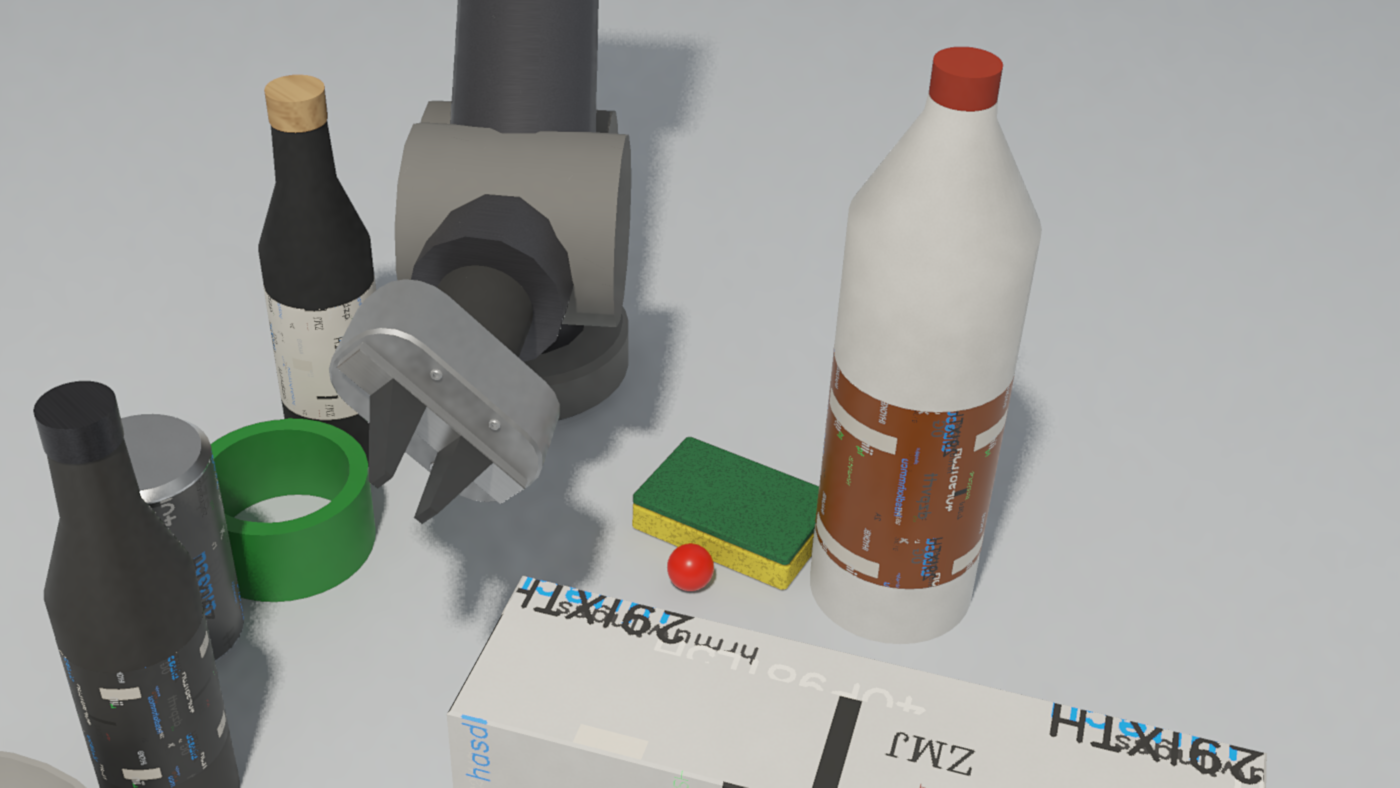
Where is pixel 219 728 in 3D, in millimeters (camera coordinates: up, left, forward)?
(-149, 214, 724)

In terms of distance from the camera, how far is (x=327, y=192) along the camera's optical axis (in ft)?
2.789

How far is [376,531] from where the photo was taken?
0.905 meters

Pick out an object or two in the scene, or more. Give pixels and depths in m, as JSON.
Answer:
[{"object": "ball", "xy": [690, 567], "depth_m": 0.860}, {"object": "sponge", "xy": [730, 511], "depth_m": 0.890}]

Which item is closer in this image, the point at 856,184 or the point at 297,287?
the point at 297,287

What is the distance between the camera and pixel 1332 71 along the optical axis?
4.607 feet

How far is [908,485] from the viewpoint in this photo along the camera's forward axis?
0.784m

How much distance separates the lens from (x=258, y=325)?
105.4cm

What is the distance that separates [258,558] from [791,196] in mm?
525

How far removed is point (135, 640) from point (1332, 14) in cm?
125.1

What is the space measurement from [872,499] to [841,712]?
0.385 meters

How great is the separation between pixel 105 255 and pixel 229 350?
150mm

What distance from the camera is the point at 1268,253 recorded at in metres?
1.167

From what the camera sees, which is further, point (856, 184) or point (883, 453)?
point (856, 184)

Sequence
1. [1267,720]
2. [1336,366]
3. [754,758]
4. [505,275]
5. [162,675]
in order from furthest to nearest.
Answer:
[1336,366], [1267,720], [505,275], [162,675], [754,758]

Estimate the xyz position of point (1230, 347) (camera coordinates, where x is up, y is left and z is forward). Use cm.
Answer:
(3.1, -35.0, 107.3)

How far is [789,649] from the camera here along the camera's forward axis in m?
0.433

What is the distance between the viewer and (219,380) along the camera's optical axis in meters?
1.007
